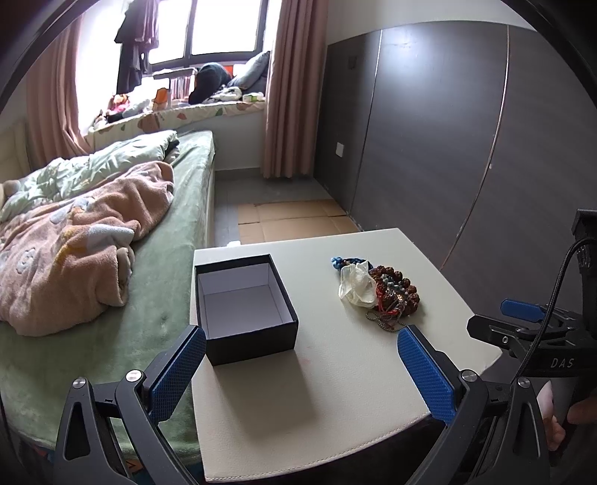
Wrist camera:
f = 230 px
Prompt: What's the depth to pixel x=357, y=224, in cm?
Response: About 136cm

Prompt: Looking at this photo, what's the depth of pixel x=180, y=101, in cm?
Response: About 154cm

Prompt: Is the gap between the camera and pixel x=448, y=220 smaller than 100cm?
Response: Yes

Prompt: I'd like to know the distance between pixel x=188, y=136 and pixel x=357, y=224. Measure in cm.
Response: About 122cm

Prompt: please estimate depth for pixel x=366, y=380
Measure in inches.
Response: About 9in

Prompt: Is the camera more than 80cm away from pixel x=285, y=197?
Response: Yes

